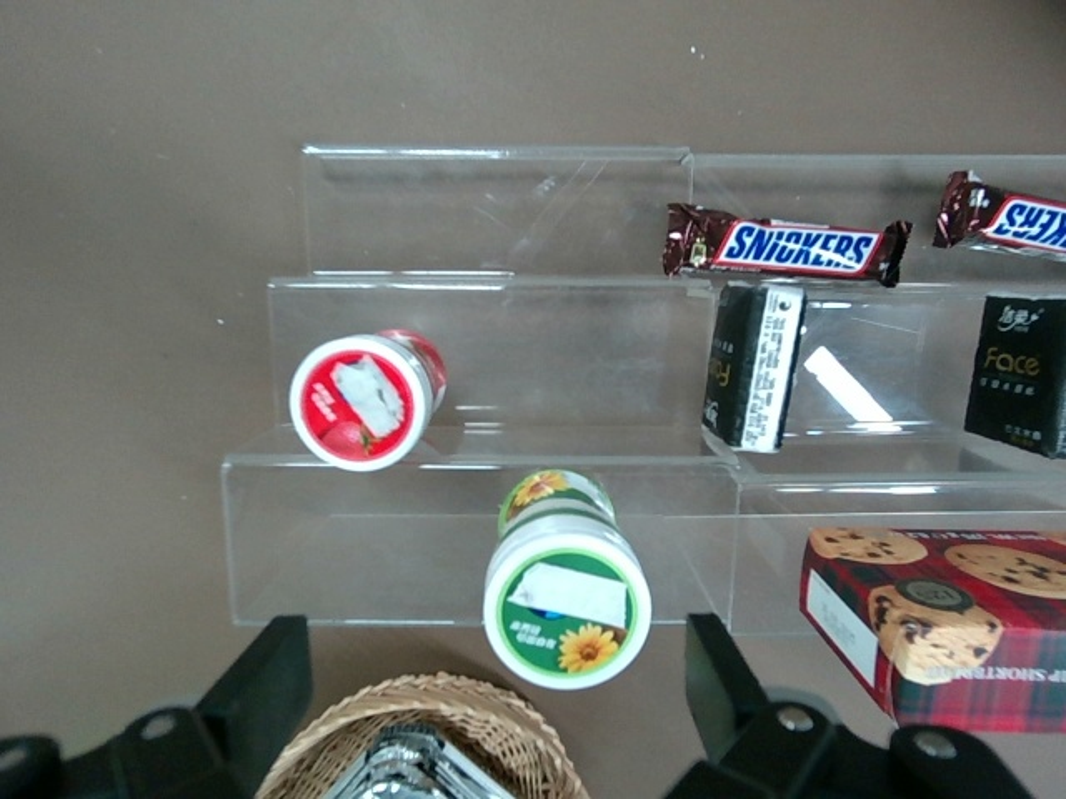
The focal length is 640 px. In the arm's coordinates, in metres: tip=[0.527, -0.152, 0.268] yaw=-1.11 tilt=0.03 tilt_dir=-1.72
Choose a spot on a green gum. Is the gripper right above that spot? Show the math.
Green gum: at (567, 596)
Spot straight below the gripper: (507, 540)
Offset right in the image ~ 0.018 m
Offset up in the image ~ -0.017 m
Image right, in the arm's axes = (cos(yaw), sin(yaw)) = (cos(-1.11), sin(-1.11)) = (0.445, -0.896)
Image up, in the arm's axes = (-sin(yaw), cos(yaw)) = (0.896, 0.445)
Move = offset right * image right + offset up * image up = 0.018 * (0.445, -0.896) + (-0.017) * (0.896, 0.445) = (-0.007, -0.024) m
Target = tip + move = (0.527, -0.152) + (-0.007, -0.024) = (0.520, -0.176) m
Distance to move = sqrt((-0.007)**2 + (-0.024)**2) = 0.025 m
Lined up (within 0.02 m)? 0.025 >= 0.02, so no
